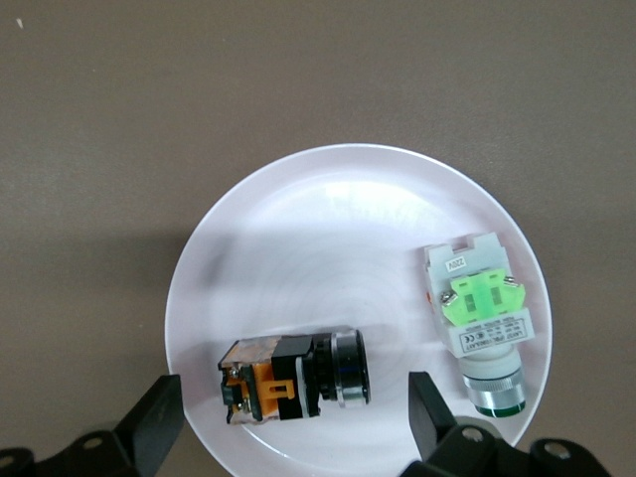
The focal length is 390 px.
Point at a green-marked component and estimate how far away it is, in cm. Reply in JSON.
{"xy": [482, 295], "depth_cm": 16.8}
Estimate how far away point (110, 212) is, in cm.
20.3
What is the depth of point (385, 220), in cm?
19.4
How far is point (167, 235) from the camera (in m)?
0.20
